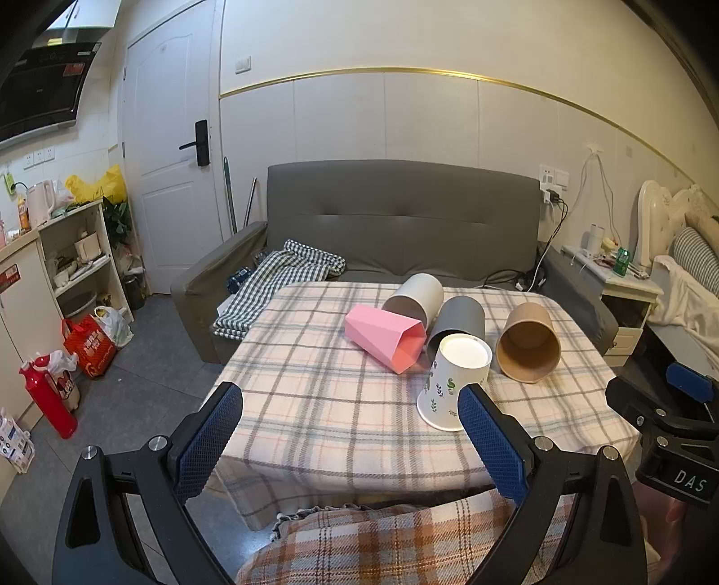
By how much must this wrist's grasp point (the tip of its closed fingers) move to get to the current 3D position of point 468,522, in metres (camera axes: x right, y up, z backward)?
(0.087, -0.121, -0.012)

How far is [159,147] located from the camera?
112.1cm

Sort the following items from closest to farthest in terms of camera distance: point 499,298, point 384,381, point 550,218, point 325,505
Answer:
point 325,505 < point 384,381 < point 499,298 < point 550,218

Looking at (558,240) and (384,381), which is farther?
(558,240)

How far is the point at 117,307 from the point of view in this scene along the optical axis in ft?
4.368

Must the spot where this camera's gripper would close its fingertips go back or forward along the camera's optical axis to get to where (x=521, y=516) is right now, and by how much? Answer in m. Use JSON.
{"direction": "back", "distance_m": 0.091}

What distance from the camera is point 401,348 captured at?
346 mm

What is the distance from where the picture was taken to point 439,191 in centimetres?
94.6

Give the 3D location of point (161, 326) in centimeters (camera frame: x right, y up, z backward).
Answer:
(-108.4, -10.4, -133.1)

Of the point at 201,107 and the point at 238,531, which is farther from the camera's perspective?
the point at 201,107

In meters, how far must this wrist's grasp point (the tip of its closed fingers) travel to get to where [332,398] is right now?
0.178

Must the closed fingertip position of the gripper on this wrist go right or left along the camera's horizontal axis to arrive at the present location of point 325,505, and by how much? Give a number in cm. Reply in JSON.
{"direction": "left", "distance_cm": 2.5}

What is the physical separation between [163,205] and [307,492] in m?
1.728

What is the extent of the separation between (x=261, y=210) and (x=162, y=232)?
2.530ft

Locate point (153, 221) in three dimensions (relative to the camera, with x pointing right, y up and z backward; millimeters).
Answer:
(-1254, 556, -1378)

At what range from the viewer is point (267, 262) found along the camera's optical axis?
0.953 metres

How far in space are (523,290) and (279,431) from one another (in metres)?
1.024

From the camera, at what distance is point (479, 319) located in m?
0.322

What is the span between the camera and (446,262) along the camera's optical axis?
1032mm

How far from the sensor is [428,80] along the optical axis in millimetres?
808

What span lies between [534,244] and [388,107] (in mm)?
821

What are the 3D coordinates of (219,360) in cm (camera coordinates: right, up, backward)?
(-45.7, -18.1, -88.4)

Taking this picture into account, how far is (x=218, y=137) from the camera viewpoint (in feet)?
3.511

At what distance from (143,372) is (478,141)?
1.794 meters

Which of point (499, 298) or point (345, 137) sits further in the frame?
point (345, 137)

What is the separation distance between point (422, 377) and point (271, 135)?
1.210 meters

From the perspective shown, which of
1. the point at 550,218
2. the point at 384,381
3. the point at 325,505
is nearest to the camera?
the point at 325,505
